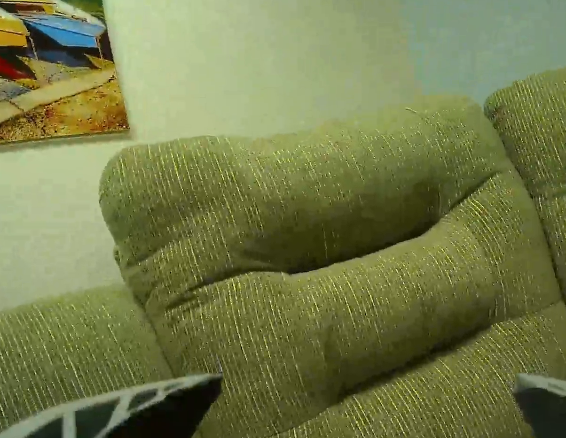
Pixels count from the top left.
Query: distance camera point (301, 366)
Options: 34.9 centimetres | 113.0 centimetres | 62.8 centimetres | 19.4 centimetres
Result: 62.8 centimetres
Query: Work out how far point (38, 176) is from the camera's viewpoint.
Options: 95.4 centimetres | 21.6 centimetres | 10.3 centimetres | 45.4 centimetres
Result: 95.4 centimetres
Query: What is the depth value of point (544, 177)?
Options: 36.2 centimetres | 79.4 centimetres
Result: 79.4 centimetres
